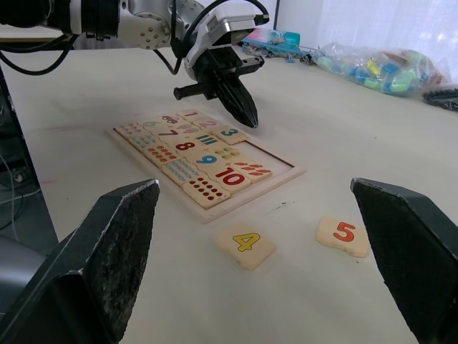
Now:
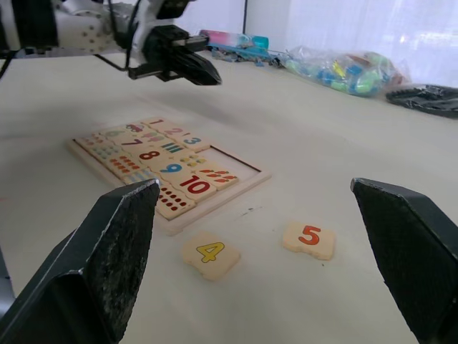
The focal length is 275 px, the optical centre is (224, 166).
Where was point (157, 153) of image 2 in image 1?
[193, 145]
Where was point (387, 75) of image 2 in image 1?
[426, 74]
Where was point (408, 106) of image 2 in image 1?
[447, 107]
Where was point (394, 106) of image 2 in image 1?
[431, 107]
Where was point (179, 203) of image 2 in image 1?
[215, 193]
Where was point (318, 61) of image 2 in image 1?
[352, 58]
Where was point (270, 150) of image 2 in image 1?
[303, 147]
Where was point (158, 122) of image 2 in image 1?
[192, 114]
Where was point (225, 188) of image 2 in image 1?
[259, 181]
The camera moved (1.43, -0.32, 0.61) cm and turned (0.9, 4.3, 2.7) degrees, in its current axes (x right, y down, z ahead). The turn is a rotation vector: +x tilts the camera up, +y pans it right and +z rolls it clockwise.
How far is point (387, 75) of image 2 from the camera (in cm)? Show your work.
Match in image 1: (426, 74)
Lens distortion: too large to triangulate
Estimated depth ~ 56.1 cm
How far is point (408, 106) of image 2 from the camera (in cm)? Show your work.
Match in image 1: (447, 107)
Lens distortion: too large to triangulate
Estimated depth ~ 55.2 cm
